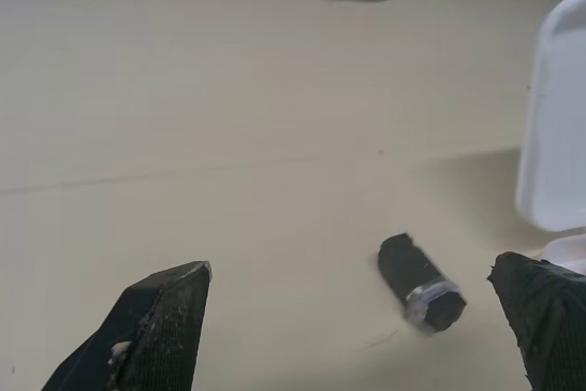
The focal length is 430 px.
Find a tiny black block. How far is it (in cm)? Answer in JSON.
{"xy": [422, 281], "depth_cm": 16.3}
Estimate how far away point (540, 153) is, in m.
0.170
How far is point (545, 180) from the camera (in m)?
0.177
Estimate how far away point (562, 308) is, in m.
0.074
